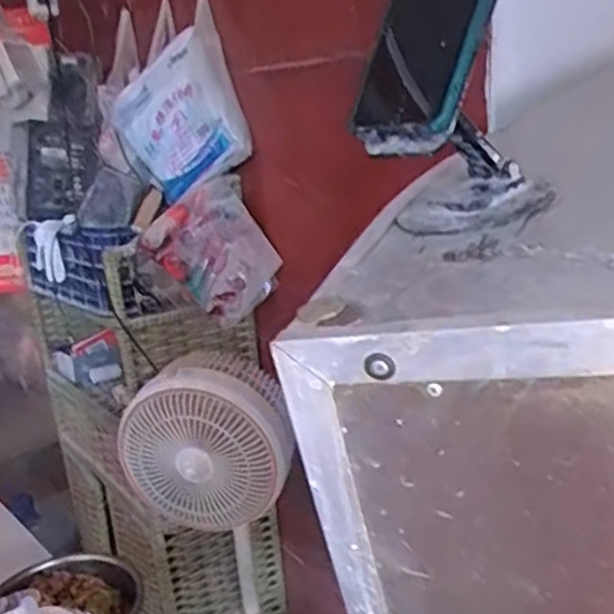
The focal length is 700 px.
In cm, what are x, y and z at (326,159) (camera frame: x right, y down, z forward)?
(3.5, -26.7, 128.1)

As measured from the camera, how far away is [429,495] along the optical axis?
34.9cm

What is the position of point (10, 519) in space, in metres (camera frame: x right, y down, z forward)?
(-0.498, 0.356, 1.150)

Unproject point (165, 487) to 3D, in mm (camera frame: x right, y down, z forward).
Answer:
(-213, 271, 1040)

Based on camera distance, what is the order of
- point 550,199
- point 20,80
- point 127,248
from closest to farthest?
point 550,199
point 127,248
point 20,80

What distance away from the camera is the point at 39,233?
1.384 metres

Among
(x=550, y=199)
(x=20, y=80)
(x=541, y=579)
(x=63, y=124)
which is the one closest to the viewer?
(x=541, y=579)

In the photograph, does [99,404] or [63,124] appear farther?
[99,404]

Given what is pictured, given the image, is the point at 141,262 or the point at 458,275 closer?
the point at 458,275

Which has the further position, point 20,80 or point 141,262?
point 20,80

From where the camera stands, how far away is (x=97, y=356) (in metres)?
1.616

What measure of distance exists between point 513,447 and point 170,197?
1015 mm

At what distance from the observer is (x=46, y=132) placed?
1.418 m

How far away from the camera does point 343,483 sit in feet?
1.198

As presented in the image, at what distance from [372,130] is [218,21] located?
0.908 metres

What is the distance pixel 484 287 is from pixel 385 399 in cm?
7.3

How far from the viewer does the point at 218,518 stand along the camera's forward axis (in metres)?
1.036

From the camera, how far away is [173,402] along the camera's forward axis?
964 mm

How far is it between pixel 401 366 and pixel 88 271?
1.116m

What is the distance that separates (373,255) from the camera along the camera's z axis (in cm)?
42.7

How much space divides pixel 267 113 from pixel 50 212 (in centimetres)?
53.6

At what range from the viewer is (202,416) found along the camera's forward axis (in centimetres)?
97.3

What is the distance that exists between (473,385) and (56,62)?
4.075 ft
